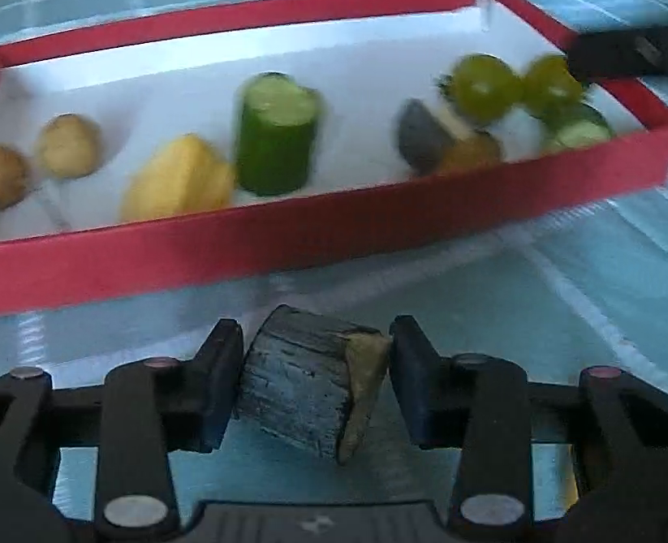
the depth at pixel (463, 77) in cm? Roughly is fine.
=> Approximately 27 centimetres.
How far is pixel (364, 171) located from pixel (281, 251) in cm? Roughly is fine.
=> Approximately 7 centimetres.
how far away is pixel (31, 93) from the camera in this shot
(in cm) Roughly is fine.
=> Approximately 31 centimetres.
